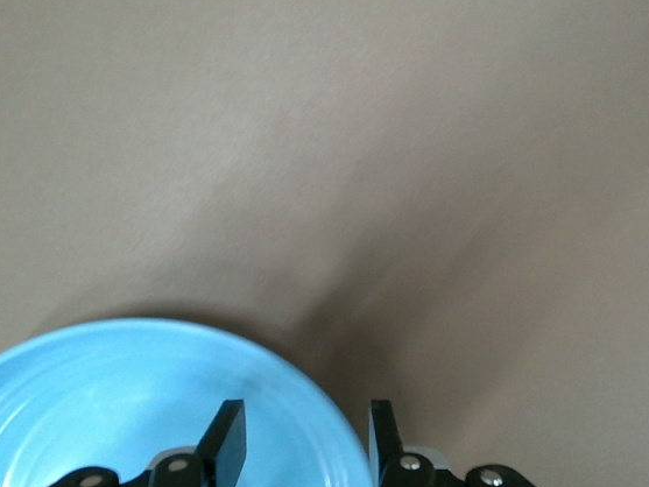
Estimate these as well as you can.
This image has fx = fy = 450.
the blue plate at pixel <112, 393> forward separation from the gripper tips along the gripper's axis: 30 millimeters
sideways offset of the blue plate at pixel <112, 393> from fingertips: 86 millimeters left
